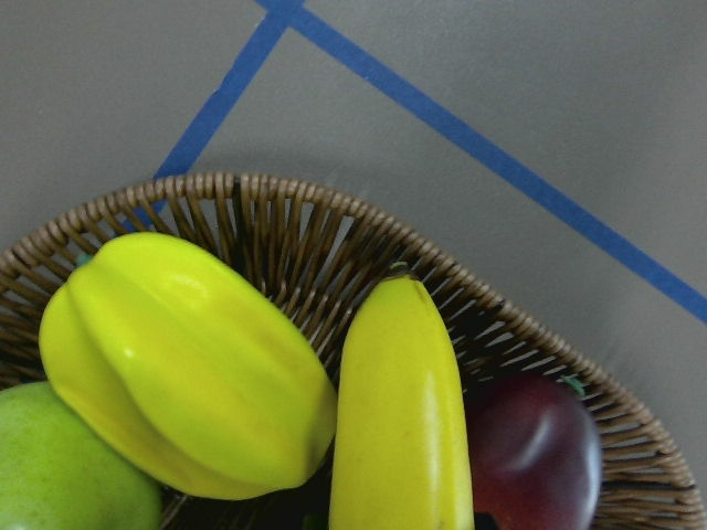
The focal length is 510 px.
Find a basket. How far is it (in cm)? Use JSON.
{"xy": [313, 245], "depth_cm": 20.7}
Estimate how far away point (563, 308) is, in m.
0.256
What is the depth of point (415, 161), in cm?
24.4
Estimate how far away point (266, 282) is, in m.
0.215
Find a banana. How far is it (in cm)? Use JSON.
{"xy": [401, 475], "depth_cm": 12.5}
